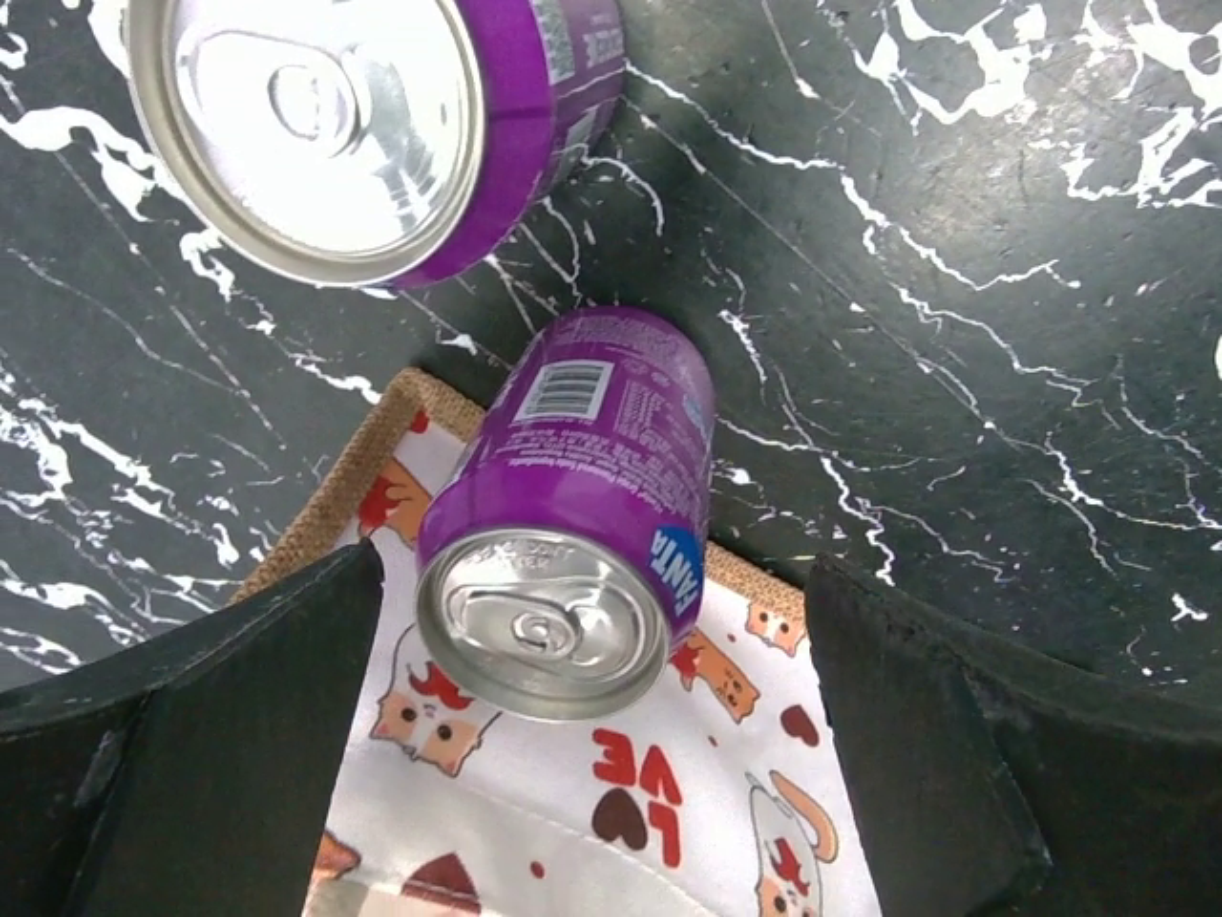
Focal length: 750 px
the purple soda can @ (566, 530)_width: 6.0cm
